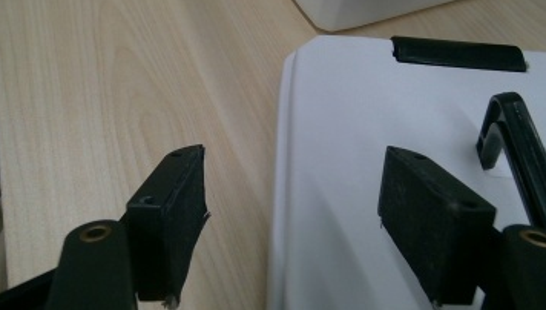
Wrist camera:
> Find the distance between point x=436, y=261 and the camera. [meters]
0.075 meters
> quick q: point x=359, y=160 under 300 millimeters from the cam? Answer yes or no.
yes
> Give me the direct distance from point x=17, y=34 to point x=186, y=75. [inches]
4.2 inches
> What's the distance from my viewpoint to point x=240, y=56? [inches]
7.7 inches
